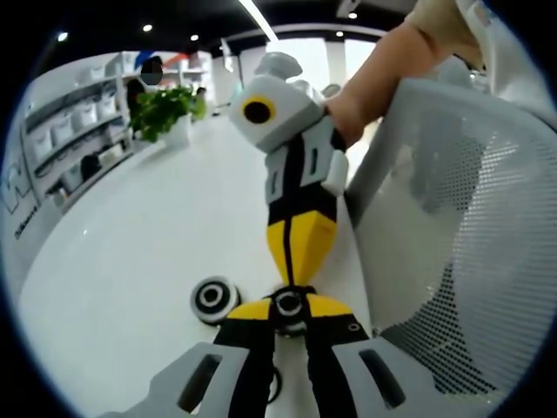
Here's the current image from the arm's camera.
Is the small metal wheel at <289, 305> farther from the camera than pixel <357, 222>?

No.

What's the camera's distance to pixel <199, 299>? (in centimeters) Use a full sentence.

The camera sees pixel <199, 299> at a depth of 12.8 centimeters.

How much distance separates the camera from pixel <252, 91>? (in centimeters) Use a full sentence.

Pixel <252, 91> appears at a camera distance of 12.3 centimeters.

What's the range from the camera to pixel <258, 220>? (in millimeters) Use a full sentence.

The z-distance from the camera to pixel <258, 220> is 231 millimeters.

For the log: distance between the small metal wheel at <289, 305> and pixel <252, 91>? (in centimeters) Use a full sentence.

The distance separating the small metal wheel at <289, 305> and pixel <252, 91> is roughly 16.5 centimeters.

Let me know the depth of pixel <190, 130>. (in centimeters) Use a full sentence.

From the viewpoint of this photo, pixel <190, 130> is 69.3 centimeters away.

